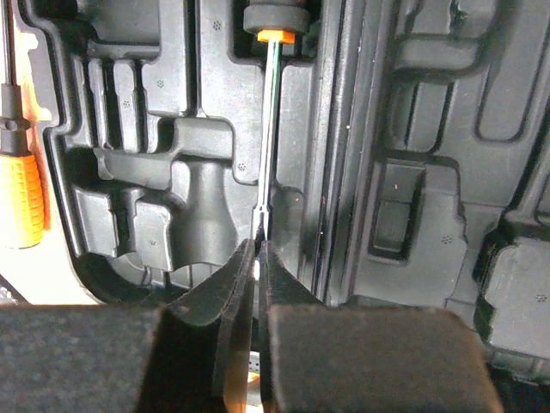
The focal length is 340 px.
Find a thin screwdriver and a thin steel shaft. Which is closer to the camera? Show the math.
Thin screwdriver: at (21, 201), depth: about 22.3 cm
Thin steel shaft: at (271, 86), depth: about 12.8 cm
Compare the depths: 12.8 < 22.3
Answer: thin steel shaft
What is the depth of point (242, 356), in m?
0.098
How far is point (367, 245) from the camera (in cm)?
14.0
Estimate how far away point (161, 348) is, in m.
0.036
